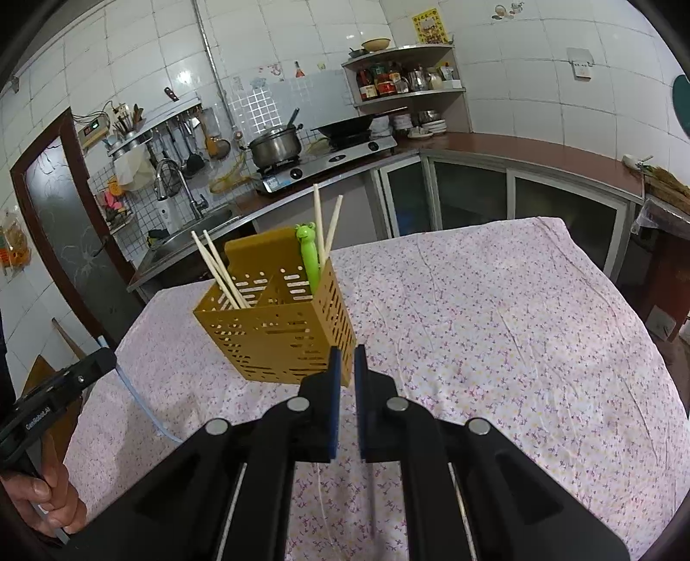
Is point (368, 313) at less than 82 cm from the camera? yes
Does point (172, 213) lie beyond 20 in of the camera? yes
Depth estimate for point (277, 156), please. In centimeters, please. 111
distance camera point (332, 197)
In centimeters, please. 120
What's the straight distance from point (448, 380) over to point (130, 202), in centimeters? 171
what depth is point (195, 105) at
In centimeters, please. 101
